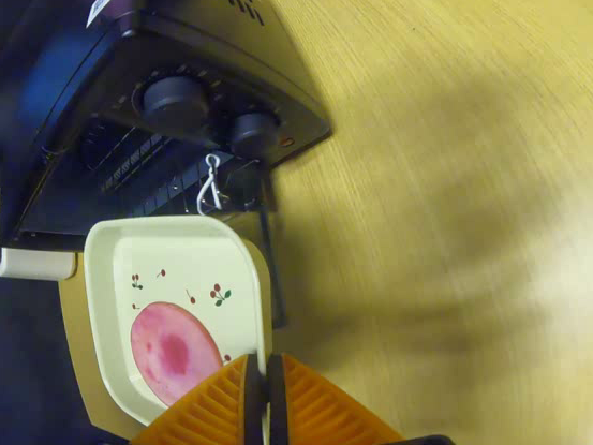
Is the toaster oven at [166, 86] less than 7cm out from the lens? No
Could you figure out which of the table at [531, 194] and the spot at [315, 216] is farther away? The spot at [315, 216]
The cream square plate at [177, 269] is less than 11cm from camera, true? No
For this image, determine the depth of the spot at [491, 40]. Measure in centimeters. Approx. 20.4cm
Estimate depth: the spot at [459, 93]. Measure in centimeters. Approx. 22.6cm
